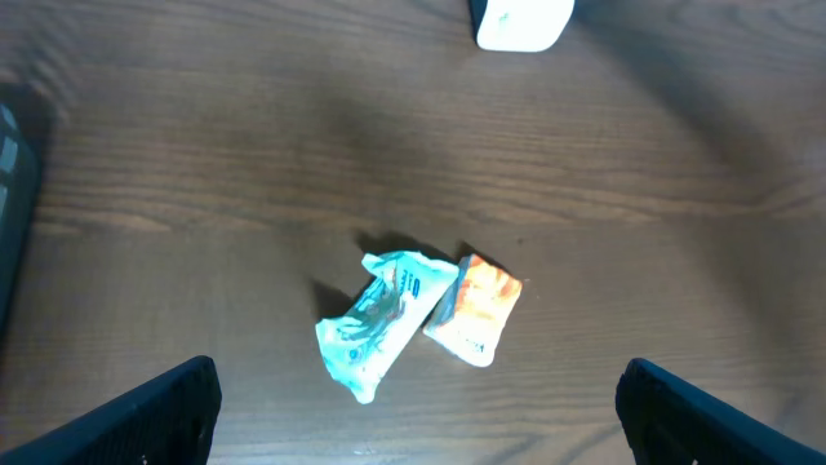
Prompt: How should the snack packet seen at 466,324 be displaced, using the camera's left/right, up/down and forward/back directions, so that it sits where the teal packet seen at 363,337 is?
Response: left: 7.5 cm; down: 0.5 cm; back: 2.1 cm

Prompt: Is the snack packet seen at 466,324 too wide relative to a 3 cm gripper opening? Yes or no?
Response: yes

